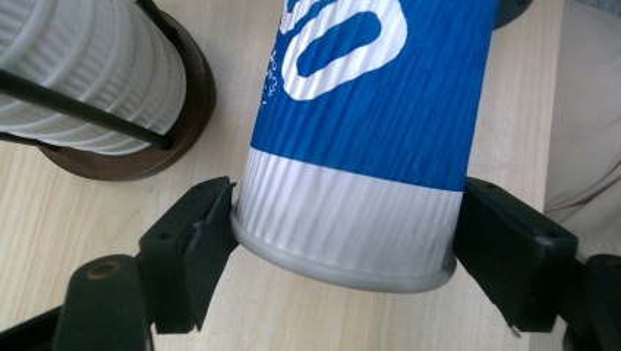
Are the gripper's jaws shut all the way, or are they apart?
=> Apart, around a cup
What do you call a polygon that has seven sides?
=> A heptagon
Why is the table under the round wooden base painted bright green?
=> The table isn't green; it has a pale, light wood-grain surface.
Compare the dark round wooden holder at (196, 108) with the spot at (128, 111): which one is closer to the camera?
=> The spot at (128, 111).
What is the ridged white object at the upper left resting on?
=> A round dark wooden base
